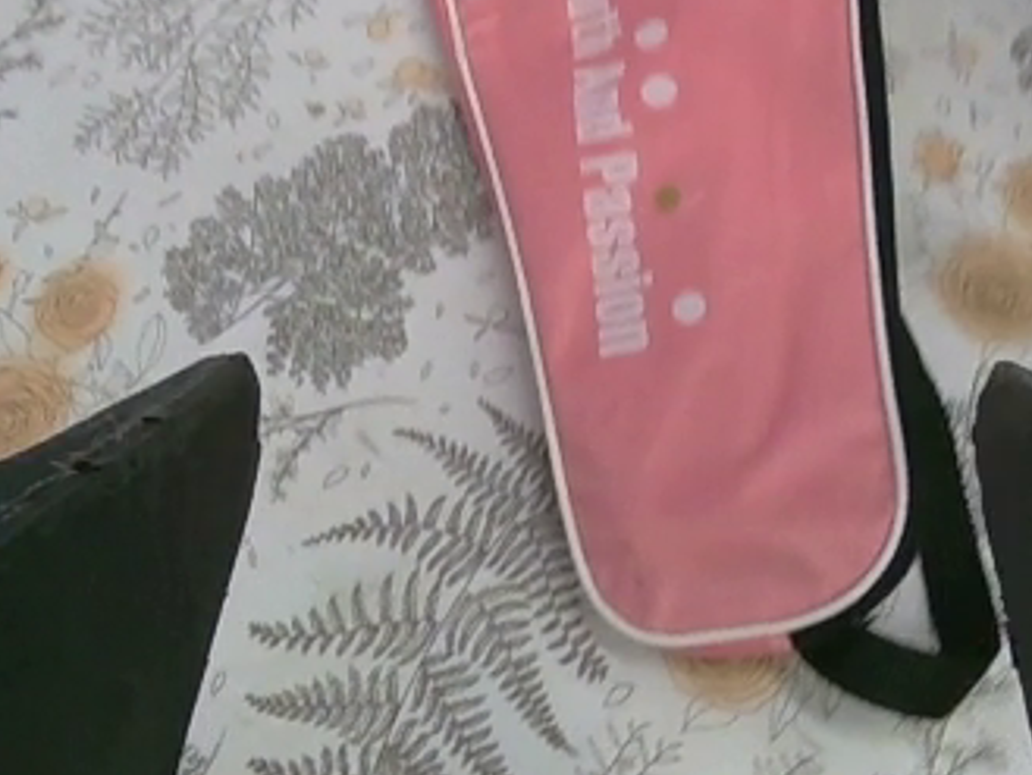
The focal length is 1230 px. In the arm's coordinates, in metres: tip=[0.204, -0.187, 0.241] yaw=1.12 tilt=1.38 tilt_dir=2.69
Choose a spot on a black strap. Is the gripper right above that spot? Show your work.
Black strap: at (914, 682)
Going straight down, the gripper lands at: (617, 694)
Error right in the picture ≈ 0.079 m
Error up in the picture ≈ -0.001 m
Picture right, in the arm's axes = (cos(yaw), sin(yaw)) = (cos(1.12), sin(1.12)) = (0.436, 0.900)
Picture up, in the arm's axes = (-sin(yaw), cos(yaw)) = (-0.900, 0.436)
Move = error right × picture right + error up × picture up = 0.079 × (0.436, 0.900) + (-0.001) × (-0.900, 0.436) = (0.035, 0.071) m
Goal = tip + move = (0.204, -0.187) + (0.035, 0.071) = (0.239, -0.116) m
Length of the move = √(0.035² + 0.071²) = 0.079 m
Lined up (within 0.02 m)? 0.079 ≥ 0.02, so no
